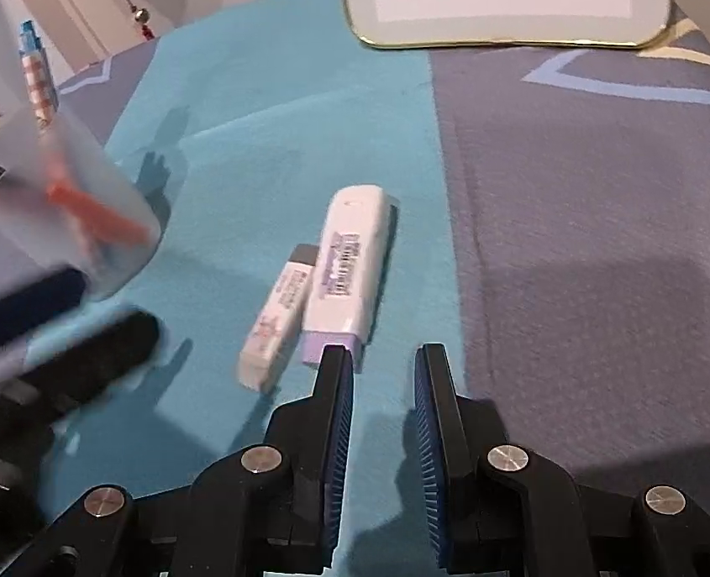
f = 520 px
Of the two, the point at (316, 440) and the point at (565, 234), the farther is the point at (565, 234).
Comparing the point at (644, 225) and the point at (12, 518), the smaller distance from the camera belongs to the point at (12, 518).
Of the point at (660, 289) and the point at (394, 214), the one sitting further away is the point at (394, 214).
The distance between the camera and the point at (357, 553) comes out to 157 mm.
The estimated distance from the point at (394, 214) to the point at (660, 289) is 116 mm.
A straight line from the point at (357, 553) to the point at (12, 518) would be 112 mm long.
